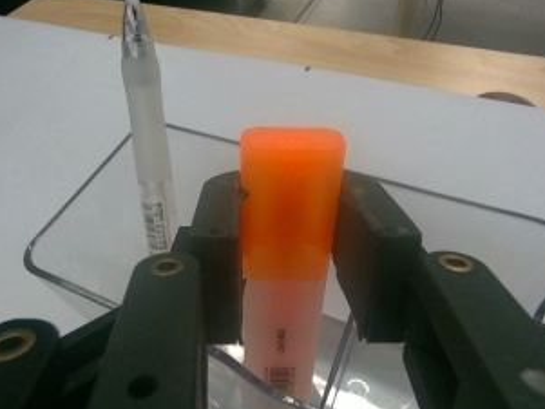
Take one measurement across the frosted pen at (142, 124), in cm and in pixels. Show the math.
Physical size: about 1.0 cm
Opposite edges: (131, 126), (163, 122)
Size in the image = sqrt((163 - 131)^2 + (126 - 122)^2) = 32 px
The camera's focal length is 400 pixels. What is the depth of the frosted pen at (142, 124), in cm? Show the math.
Distance from the camera = focal length * physical size / size in the image = 400 * 1.0 / 32 = 12.5 cm
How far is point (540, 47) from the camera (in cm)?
150.3
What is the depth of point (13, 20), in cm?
41.9
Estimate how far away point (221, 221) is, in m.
0.081
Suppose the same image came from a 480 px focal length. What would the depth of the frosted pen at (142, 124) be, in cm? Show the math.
Distance from the camera = focal length * physical size / size in the image = 480 * 1.0 / 32 = 15.0 cm
